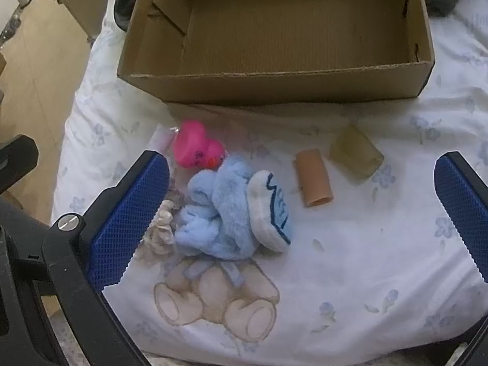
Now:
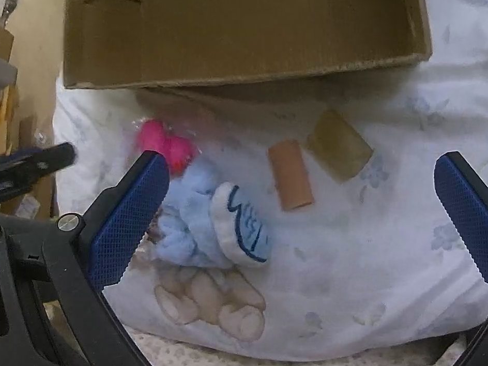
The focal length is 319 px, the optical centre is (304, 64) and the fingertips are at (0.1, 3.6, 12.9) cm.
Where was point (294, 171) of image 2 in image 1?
[316, 173]
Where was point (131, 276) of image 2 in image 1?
[129, 274]
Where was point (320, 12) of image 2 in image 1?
[343, 56]
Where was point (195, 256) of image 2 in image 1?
[215, 243]
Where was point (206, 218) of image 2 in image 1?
[241, 197]
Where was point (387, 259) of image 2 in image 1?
[397, 248]
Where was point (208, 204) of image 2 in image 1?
[245, 185]
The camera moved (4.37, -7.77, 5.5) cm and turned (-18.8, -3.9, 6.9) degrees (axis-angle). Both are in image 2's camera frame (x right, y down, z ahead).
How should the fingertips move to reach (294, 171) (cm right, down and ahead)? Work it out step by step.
In image 1: (316, 173)
Lens distortion: small
Without the rotation = (316, 173) rotated by (18.8, 3.9, -6.9) degrees = (343, 61)
Parallax in y = 61 − 171 = -110 px
Pixels from centre = 61 − 64 = -3 px
Depth = (focal length × move down − pixels from centre × move ahead) / parallax = (319 × (-7.77) − (-3) × 5.5) / (-110) = (-2478.63 − (-16.5)) / (-110) = -2462.13 / (-110) = 22.4 cm
Right of the camera ≈ -0.7 cm
Down from the camera ≈ 7.8 cm
Offset = (right, down, depth) − fingertips = (-0.7, 7.8, 22.4) − (0.1, 3.6, 12.9) = (-0.8, 4.2, 9.5) cm
Between the fingers? no
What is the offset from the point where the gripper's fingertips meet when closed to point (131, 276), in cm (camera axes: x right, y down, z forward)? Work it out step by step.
In image 1: (129, 274)
Lens distortion: too large to triangulate
Estimated depth ≈ 22.9 cm
Right of the camera ≈ -17.2 cm
Down from the camera ≈ 21.1 cm
Offset = (right, down, depth) − fingertips = (-17.2, 21.1, 22.9) − (0.1, 3.6, 12.9) = (-17.3, 17.5, 10.0) cm
Between the fingers? no
